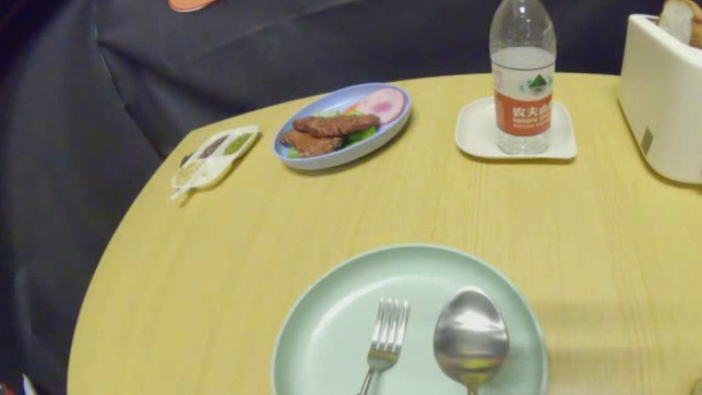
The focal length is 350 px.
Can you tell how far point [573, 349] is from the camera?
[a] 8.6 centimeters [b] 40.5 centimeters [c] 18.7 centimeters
[c]
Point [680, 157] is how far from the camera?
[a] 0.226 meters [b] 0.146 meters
[a]
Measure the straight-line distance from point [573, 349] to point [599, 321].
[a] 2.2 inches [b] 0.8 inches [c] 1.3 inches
[c]
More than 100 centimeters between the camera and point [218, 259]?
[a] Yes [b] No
[b]
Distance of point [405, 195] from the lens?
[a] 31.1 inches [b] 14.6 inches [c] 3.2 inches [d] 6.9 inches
[b]
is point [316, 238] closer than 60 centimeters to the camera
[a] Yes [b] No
[a]
